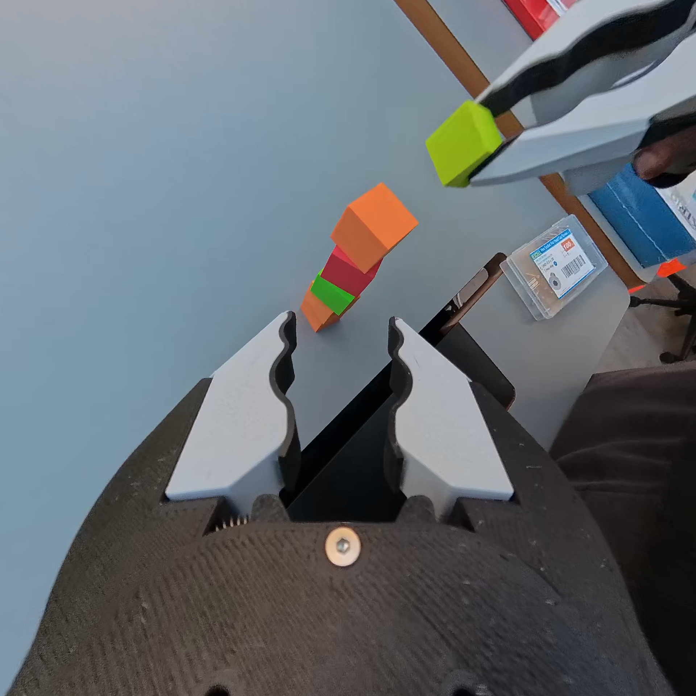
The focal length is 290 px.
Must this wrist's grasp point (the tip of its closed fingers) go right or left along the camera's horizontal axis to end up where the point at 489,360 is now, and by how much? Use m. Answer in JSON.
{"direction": "right", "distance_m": 0.142}

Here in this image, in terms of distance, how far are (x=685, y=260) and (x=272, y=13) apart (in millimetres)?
1432

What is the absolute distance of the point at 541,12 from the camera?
0.453m

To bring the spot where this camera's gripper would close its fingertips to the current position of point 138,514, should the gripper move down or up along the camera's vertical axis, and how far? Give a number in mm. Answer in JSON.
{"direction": "down", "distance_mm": 48}

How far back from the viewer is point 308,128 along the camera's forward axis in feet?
0.949

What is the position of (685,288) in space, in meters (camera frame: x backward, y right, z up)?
(-1.772, 2.047, 0.364)

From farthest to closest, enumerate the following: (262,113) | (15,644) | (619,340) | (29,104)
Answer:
1. (619,340)
2. (262,113)
3. (29,104)
4. (15,644)

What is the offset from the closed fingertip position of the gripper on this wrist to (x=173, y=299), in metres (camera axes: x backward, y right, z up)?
(-0.058, -0.126, 0.020)

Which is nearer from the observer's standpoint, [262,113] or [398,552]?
[398,552]

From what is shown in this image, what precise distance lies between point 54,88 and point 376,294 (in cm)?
28.8

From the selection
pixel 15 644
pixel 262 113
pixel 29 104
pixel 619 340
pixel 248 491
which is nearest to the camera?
pixel 248 491

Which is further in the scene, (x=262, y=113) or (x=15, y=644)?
(x=262, y=113)

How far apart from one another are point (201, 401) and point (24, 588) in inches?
7.07

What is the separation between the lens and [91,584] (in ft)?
0.160

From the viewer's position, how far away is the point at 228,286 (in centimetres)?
22.6

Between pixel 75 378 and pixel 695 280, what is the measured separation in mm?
3350

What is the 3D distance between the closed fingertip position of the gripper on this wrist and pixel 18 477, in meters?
0.201

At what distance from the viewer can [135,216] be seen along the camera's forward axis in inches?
8.47

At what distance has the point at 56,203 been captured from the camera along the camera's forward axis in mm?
200

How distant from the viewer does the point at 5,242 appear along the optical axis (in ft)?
0.607

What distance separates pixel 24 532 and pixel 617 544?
34.3 cm

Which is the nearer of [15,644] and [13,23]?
[15,644]

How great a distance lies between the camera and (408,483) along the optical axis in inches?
2.86

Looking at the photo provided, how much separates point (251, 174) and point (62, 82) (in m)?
0.144

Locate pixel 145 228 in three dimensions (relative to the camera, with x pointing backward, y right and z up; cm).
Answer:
(-21.5, -15.0, 8.8)

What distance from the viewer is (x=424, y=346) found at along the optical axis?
11.0 cm

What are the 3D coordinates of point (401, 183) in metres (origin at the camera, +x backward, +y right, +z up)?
(-0.312, 0.057, 0.176)
